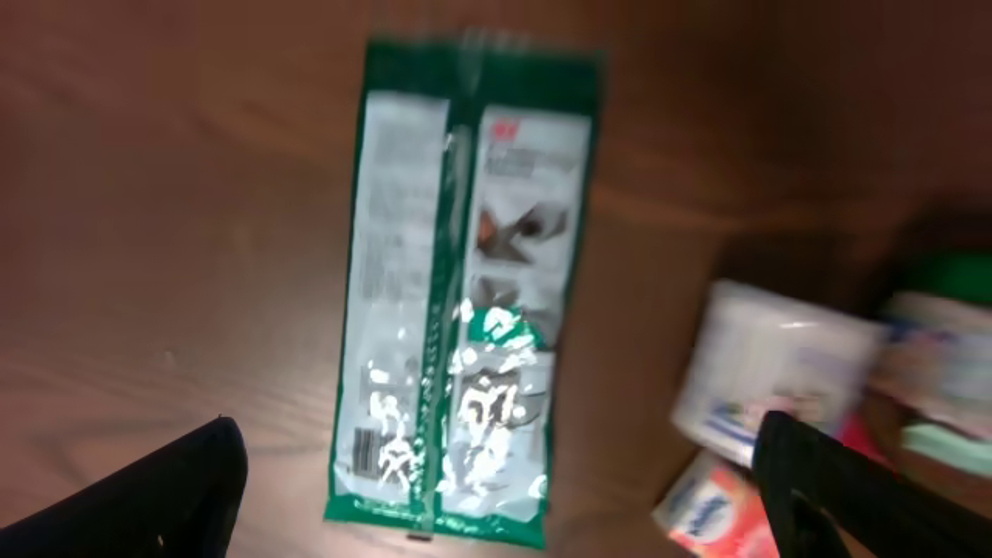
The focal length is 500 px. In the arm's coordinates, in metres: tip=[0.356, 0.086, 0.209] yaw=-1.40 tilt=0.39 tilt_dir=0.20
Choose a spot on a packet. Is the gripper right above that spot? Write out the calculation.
Packet: at (458, 295)
Where the gripper would land: (496, 326)
Gap right in the image ≈ -0.022 m
Gap up in the image ≈ 0.018 m
Image right, in the arm's axes = (cos(yaw), sin(yaw)) = (cos(-1.40), sin(-1.40)) = (0.170, -0.985)
Image up, in the arm's axes = (-sin(yaw), cos(yaw)) = (0.985, 0.170)
Move = gap right × image right + gap up × image up = -0.022 × (0.170, -0.985) + 0.018 × (0.985, 0.170) = (0.014, 0.025) m
Goal = tip + move = (0.356, 0.086) + (0.014, 0.025) = (0.370, 0.111) m
Length of the move = √(0.014² + 0.025²) = 0.029 m
Lined up (within 0.02 m)? 0.029 ≥ 0.02, so no
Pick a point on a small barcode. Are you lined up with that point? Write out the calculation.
Small barcode: at (368, 450)
Where the gripper would land: (496, 326)
Gap right in the image ≈ -0.079 m
Gap up in the image ≈ -0.081 m
Image right, in the arm's axes = (cos(yaw), sin(yaw)) = (cos(-1.40), sin(-1.40)) = (0.170, -0.985)
Image up, in the arm's axes = (-sin(yaw), cos(yaw)) = (0.985, 0.170)
Move = gap right × image right + gap up × image up = -0.079 × (0.170, -0.985) + (-0.081) × (0.985, 0.170) = (-0.093, 0.064) m
Goal = tip + move = (0.356, 0.086) + (-0.093, 0.064) = (0.263, 0.150) m
Length of the move = √((-0.093)² + 0.064²) = 0.113 m
Lined up (within 0.02 m)? 0.113 ≥ 0.02, so no
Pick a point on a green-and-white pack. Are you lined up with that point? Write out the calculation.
Green-and-white pack: at (946, 310)
Where the gripper would land: (496, 326)
Gap right in the image ≈ 0.228 m
Gap up in the image ≈ 0.015 m
Image right, in the arm's axes = (cos(yaw), sin(yaw)) = (cos(-1.40), sin(-1.40)) = (0.170, -0.985)
Image up, in the arm's axes = (-sin(yaw), cos(yaw)) = (0.985, 0.170)
Move = gap right × image right + gap up × image up = 0.228 × (0.170, -0.985) + 0.015 × (0.985, 0.170) = (0.054, -0.222) m
Goal = tip + move = (0.356, 0.086) + (0.054, -0.222) = (0.410, -0.136) m
Length of the move = √(0.054² + (-0.222)²) = 0.228 m
Lined up (within 0.02 m)? 0.228 ≥ 0.02, so no
